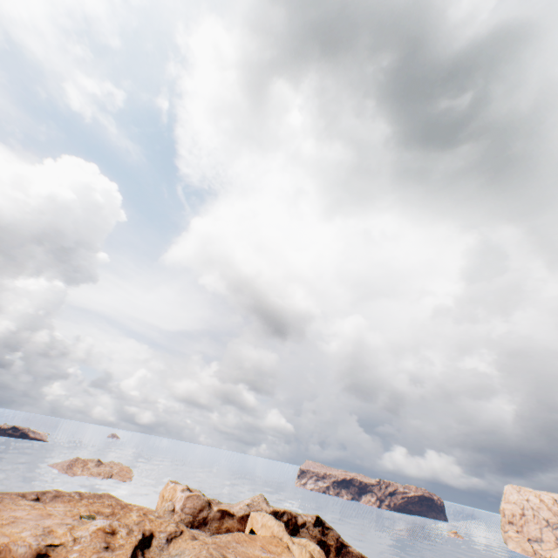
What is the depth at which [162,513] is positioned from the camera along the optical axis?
176 feet

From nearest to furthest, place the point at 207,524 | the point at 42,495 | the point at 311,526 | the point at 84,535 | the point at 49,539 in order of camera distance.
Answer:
the point at 49,539 < the point at 84,535 < the point at 42,495 < the point at 207,524 < the point at 311,526

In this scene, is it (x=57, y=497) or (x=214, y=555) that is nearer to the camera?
(x=214, y=555)

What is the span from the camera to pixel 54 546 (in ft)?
90.5

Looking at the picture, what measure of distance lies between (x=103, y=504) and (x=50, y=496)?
31.2 feet

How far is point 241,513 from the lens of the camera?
58.3m

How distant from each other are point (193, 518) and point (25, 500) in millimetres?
29045

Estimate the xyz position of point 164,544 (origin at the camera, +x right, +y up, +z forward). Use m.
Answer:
(-13.80, -31.97, 33.59)

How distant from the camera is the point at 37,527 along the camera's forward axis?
29.0 m

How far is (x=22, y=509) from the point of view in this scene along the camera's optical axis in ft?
109

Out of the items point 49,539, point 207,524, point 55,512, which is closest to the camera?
point 49,539

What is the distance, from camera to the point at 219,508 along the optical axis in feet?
186

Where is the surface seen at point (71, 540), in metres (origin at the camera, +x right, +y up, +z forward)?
(-21.65, -27.19, 29.05)

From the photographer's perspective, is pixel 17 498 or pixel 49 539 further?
pixel 17 498

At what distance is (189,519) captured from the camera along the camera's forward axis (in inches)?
2099

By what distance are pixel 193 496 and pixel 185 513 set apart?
119 inches

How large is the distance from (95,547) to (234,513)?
125 ft

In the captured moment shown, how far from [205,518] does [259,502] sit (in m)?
15.8

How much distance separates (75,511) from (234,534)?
945 inches

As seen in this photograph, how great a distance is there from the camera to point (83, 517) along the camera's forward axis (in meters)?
42.5

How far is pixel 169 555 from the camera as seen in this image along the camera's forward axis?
106 ft

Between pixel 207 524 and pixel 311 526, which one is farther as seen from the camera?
pixel 311 526

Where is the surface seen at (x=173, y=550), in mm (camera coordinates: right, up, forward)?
(-12521, -32367, 33250)
